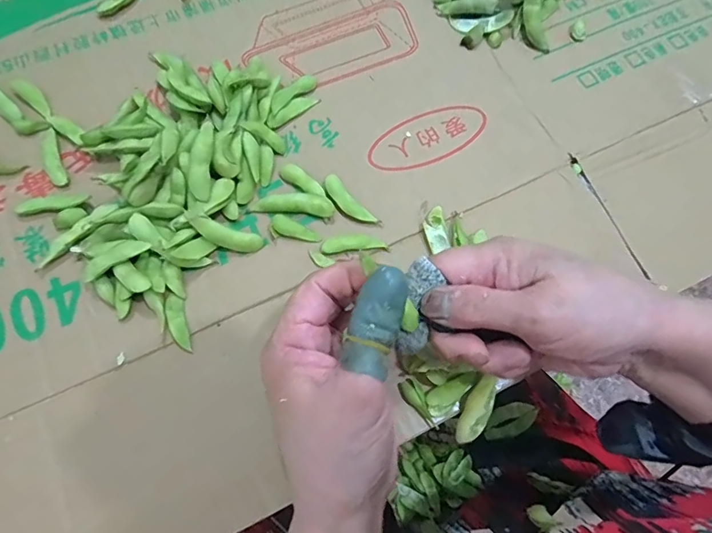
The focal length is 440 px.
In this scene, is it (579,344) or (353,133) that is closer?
(579,344)

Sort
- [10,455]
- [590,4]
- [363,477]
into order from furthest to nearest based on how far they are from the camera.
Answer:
[590,4] > [10,455] > [363,477]

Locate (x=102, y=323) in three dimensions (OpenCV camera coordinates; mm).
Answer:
(-161, 36, 280)

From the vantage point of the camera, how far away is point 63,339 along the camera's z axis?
0.907 feet

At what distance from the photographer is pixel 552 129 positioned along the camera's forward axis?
13.23 inches

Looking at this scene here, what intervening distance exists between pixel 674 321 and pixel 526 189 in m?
0.14

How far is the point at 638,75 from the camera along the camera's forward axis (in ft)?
1.15

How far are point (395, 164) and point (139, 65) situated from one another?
0.711 ft

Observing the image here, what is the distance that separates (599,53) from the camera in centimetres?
35.6

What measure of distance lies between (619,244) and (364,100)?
21.5cm

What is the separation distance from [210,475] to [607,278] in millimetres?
236

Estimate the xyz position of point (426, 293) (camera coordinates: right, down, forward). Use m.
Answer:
(0.037, 0.014, 0.231)

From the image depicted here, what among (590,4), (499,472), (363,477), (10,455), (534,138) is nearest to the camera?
(363,477)

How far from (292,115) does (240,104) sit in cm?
3.9

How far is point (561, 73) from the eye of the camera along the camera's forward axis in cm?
35.1

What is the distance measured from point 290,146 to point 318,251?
8.8 cm

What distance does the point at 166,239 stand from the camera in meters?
0.29

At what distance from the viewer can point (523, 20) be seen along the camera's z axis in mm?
358

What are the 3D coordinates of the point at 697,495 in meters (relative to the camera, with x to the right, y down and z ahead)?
(0.214, 0.144, 0.277)

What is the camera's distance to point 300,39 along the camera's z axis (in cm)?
36.1

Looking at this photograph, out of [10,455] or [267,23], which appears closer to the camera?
[10,455]

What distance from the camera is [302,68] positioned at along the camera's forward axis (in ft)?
1.16

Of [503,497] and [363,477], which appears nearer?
[363,477]
